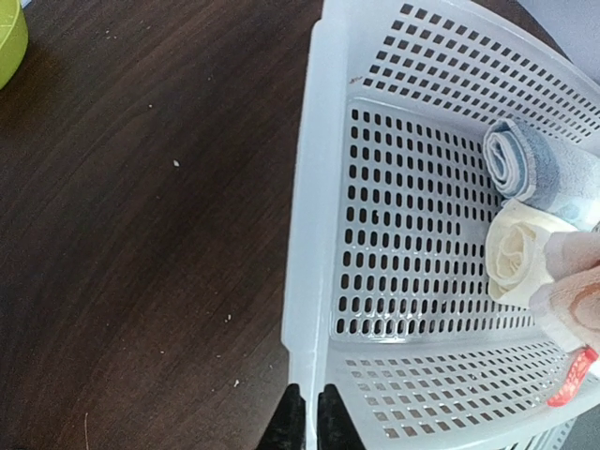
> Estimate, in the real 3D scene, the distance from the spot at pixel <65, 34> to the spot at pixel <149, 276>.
~24.5 centimeters.
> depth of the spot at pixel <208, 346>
~19.9 centimeters.
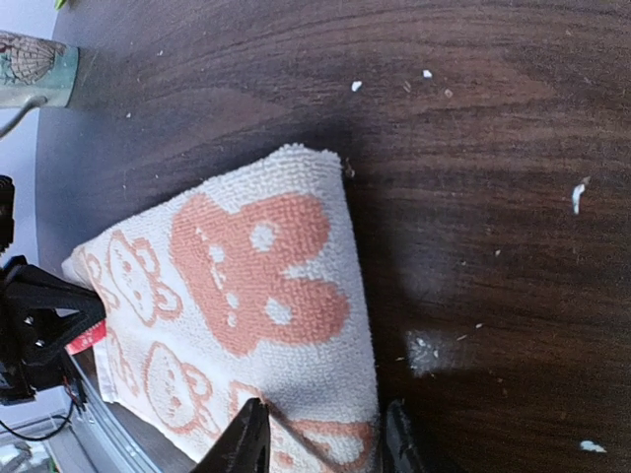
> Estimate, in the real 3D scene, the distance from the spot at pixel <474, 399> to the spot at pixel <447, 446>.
~2.0 centimeters.
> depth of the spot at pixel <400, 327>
~9.0 centimeters.
